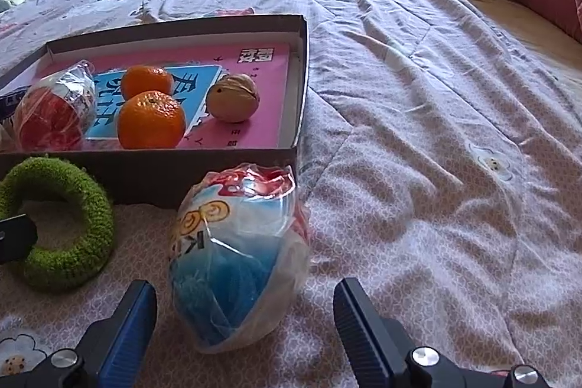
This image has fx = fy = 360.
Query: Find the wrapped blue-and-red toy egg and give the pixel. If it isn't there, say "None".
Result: [237, 258]
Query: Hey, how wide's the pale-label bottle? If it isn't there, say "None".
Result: None
